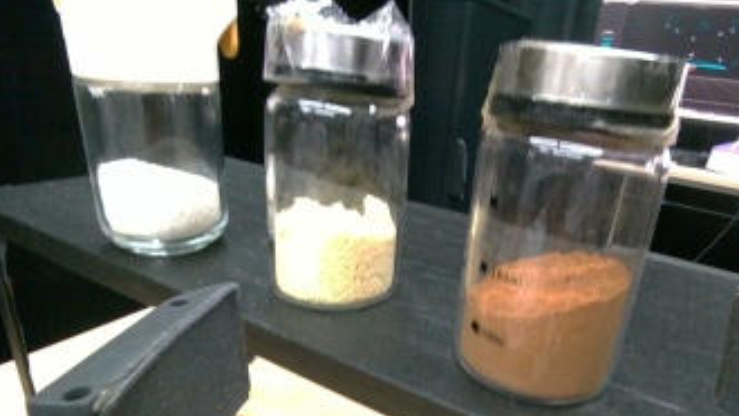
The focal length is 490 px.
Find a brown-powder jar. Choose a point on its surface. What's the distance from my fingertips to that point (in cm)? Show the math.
Where the fingertips would meet: at (474, 294), depth ≈ 11.2 cm
Brown-powder jar: at (567, 222), depth ≈ 13.6 cm
Forward = object depth - fingertip depth = 13.6 - 11.2 = 2.4 cm
Right of the fingertips ≈ 2.8 cm
Down from the fingertips ≈ -1.9 cm
Total distance = √(forward² + right² + down²) = √(2.4² + 2.8² + (-1.9)²) = 4.1 cm
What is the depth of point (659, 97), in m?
0.127
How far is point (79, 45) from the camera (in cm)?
19.8
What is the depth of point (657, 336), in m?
0.210
